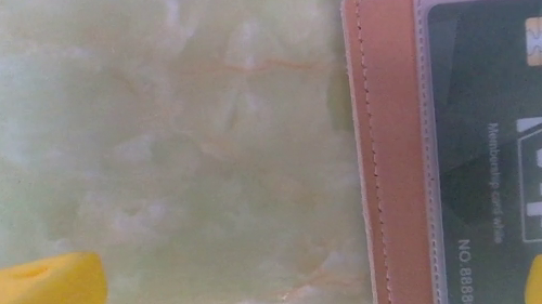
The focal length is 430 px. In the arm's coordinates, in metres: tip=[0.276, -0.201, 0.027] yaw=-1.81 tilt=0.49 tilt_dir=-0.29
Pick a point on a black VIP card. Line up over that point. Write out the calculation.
Black VIP card: pixel (538, 181)
Going straight down, the gripper lands at: (313, 230)
Gap right in the picture ≈ 0.054 m
Gap up in the picture ≈ 0.014 m
Picture right, in the arm's axes = (cos(yaw), sin(yaw)) = (cos(-1.81), sin(-1.81)) = (-0.237, -0.972)
Picture up, in the arm's axes = (-sin(yaw), cos(yaw)) = (0.972, -0.237)
Move = gap right * picture right + gap up * picture up = 0.054 * (-0.237, -0.972) + 0.014 * (0.972, -0.237) = (0.001, -0.056) m
Goal = tip + move = (0.276, -0.201) + (0.001, -0.056) = (0.277, -0.257) m
Length of the move = sqrt(0.001^2 + (-0.056)^2) = 0.056 m
Lined up to begin with (within 0.02 m)? 0.056 >= 0.02, so no
